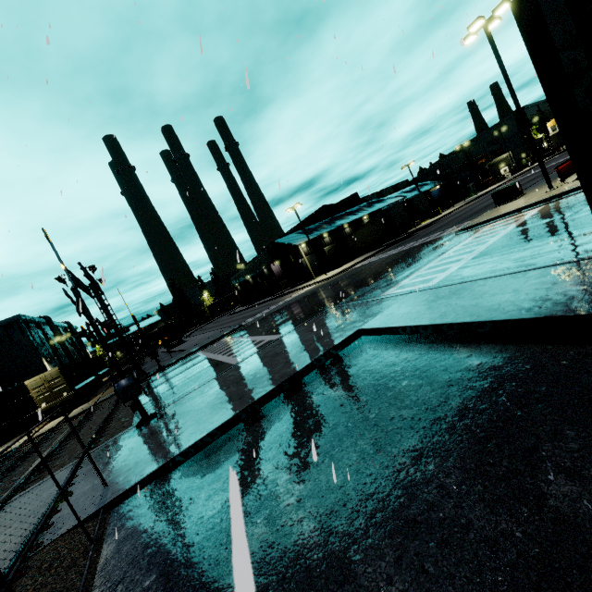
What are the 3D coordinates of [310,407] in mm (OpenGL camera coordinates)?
(317, -2467, -6551)

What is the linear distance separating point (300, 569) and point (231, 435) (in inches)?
171

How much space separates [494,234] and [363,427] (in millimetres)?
13410

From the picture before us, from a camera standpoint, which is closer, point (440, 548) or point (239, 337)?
point (440, 548)

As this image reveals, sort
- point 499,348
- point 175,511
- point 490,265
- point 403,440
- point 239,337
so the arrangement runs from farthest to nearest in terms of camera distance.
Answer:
point 239,337 → point 490,265 → point 499,348 → point 175,511 → point 403,440

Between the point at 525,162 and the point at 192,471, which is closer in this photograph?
the point at 192,471

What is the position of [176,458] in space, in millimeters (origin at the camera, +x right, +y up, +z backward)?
(-2542, -3445, -6281)

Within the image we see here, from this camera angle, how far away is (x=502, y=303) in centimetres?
582

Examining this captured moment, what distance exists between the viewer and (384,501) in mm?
3436

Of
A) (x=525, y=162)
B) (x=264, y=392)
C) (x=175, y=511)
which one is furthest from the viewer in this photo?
(x=525, y=162)

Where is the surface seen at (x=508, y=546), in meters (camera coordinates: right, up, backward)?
(1.78, -2.10, -2.48)

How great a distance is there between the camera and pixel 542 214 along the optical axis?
13.4 meters

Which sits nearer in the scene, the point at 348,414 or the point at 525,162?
the point at 348,414

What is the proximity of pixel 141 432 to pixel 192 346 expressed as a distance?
900 inches

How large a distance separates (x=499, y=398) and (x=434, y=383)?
1.16 meters

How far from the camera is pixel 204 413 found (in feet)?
26.5

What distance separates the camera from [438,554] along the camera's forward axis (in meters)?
2.66

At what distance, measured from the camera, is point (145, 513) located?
4.99 meters

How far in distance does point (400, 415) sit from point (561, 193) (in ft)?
55.1

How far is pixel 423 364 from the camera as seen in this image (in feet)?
19.7

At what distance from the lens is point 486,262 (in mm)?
10234

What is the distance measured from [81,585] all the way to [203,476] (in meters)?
2.16

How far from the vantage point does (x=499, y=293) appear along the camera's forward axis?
6.39 metres
